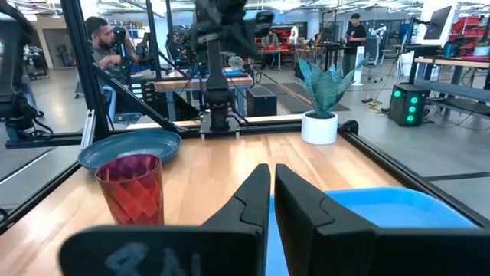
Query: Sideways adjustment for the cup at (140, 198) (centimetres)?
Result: 14.5 centimetres left, more or less.
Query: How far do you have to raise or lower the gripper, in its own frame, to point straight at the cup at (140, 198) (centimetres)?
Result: Move 13.3 centimetres down.
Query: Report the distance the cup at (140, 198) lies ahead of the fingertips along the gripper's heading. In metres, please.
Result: Roughly 0.179 metres ahead of the tips.
